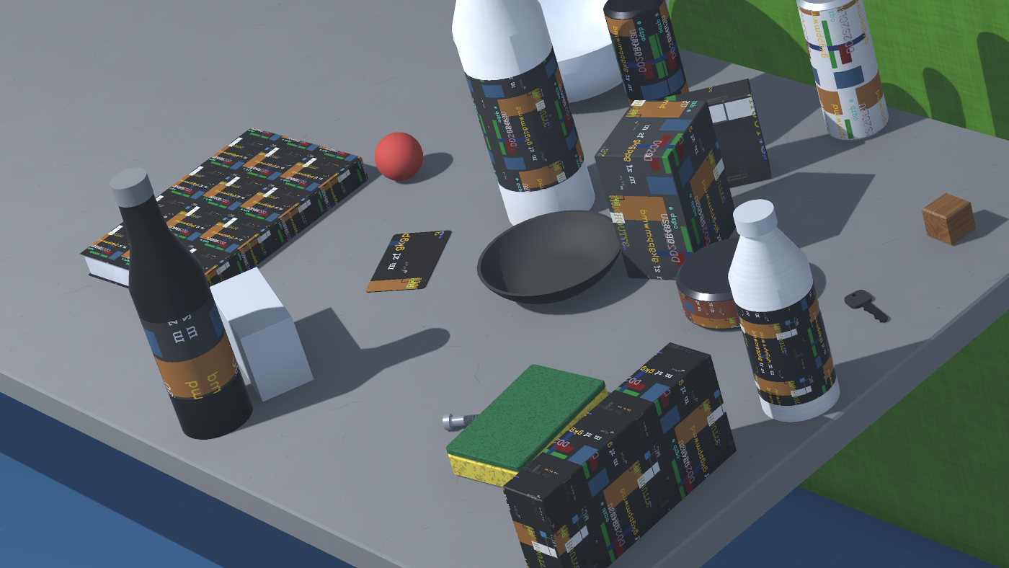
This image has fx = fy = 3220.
How far does the key at pixel x=865, y=302 lie from the point of view of this shot in metres?
roughly 2.49m
does the sponge at pixel x=522, y=423 exceed 3.9m in distance from the camera
(yes/no)
no
Please report the distance between the lens and the block at pixel x=261, y=334. Give it in metres.
roughly 2.57m
Where along the depth axis is point x=805, y=264, counting from the camera in metres?
roughly 2.34m
I'd like to know which is nearer the camera: point x=282, y=511 or point x=994, y=333.
point x=282, y=511
In this picture, how far from the camera is point x=606, y=307 in metres?
roughly 2.58m
